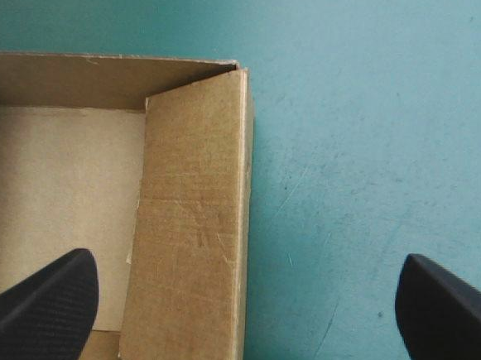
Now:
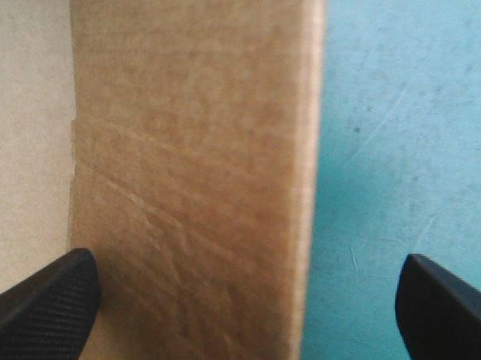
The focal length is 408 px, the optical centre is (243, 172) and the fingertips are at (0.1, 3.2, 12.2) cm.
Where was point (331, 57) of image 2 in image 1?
[269, 153]
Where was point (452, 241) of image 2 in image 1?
[341, 246]
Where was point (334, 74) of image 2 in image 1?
[272, 161]
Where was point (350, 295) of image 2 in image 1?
[290, 283]
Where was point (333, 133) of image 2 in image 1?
[273, 190]
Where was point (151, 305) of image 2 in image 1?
[184, 243]
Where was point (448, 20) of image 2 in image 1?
[323, 135]
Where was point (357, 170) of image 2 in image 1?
[287, 210]
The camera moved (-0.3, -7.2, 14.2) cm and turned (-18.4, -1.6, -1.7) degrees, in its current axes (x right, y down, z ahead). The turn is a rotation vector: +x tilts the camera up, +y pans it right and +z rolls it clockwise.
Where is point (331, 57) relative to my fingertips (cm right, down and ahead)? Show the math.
Match in image 1: (269, 153)
Lens distortion: small
Without the rotation = (269, 153) rotated by (18.4, 1.6, 1.7) degrees = (285, 16)
Shift in x = 285 − 331 = -46 px
Pixels from centre = 285 − 243 = 42 px
Depth = (focal length × move right − pixels from centre × move ahead) ÷ shift = (408 × (-0.3) − 42 × 14.2) ÷ (-46) = (-122.4 − 596.4) ÷ (-46) = -718.8 ÷ (-46) = 15.6 cm
Right of the camera = (x − centre x) × depth ÷ focal length = (331 − 243) × 15.6 ÷ 408 = 3.4 cm
Down from the camera = (y − centre y) × depth ÷ focal length = (57 − 172) × 15.6 ÷ 408 = -4.4 cm
From the fingertips = (right, down, depth) − fingertips = (3.4, -4.4, 15.6) − (0.1, 3.2, 12.2) = (3.3, -7.6, 3.4) cm
Would the fingertips close on that exact spot? no
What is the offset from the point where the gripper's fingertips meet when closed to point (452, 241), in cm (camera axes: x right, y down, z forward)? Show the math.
Match in image 1: (341, 246)
Lens distortion: small
Without the rotation = (341, 246) rotated by (18.4, 1.6, 1.7) degrees = (352, 117)
Shift in y = 117 − 241 = -124 px
Pixels from centre = 117 − 172 = -55 px
Depth = (focal length × move down − pixels from centre × move ahead) ÷ shift = (408 × (-7.2) − (-55) × 14.2) ÷ (-124) = (-2937.6 − (-781)) ÷ (-124) = -2156.6 ÷ (-124) = 17.4 cm
Right of the camera = (x − centre x) × depth ÷ focal length = (452 − 243) × 17.4 ÷ 408 = 8.9 cm
Down from the camera = (y − centre y) × depth ÷ focal length = (241 − 172) × 17.4 ÷ 408 = 2.9 cm
From the fingertips = (right, down, depth) − fingertips = (8.9, 2.9, 17.4) − (0.1, 3.2, 12.2) = (8.8, -0.3, 5.2) cm
Would the fingertips close on that exact spot? no
